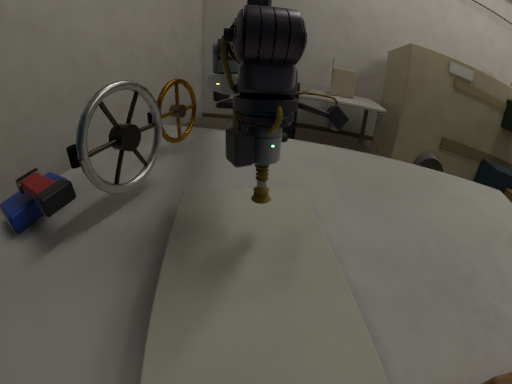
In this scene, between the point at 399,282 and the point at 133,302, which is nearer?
the point at 133,302

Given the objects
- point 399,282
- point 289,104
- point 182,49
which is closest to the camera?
point 289,104

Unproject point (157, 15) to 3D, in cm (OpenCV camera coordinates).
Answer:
(-138.2, -247.6, 231.7)

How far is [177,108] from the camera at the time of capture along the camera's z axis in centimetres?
59.7

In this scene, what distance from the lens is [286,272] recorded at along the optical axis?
0.831 feet

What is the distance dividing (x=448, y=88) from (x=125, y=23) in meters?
3.812

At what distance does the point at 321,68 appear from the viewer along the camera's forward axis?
3.194m

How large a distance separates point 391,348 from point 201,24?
15.275 feet

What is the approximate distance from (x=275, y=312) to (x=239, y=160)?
16.0 cm

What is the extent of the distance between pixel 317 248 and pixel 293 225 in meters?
0.055

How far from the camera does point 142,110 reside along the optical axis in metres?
2.725

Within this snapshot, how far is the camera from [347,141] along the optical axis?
3296 mm

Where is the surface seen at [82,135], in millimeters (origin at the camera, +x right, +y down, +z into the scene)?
(-269, -88, 275)

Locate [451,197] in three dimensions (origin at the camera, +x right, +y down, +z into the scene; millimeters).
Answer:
(566, 16, 491)

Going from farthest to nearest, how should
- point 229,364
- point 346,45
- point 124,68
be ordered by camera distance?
point 346,45 → point 124,68 → point 229,364

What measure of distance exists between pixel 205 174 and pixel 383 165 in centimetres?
53.7

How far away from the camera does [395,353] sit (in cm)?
18.1

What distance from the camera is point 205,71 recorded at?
379.8cm

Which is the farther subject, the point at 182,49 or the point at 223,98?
the point at 182,49

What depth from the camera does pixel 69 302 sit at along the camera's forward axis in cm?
20.9

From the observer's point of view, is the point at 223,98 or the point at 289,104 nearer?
the point at 289,104

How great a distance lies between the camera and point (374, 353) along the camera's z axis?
0.522ft

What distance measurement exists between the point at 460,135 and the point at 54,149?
4412 mm
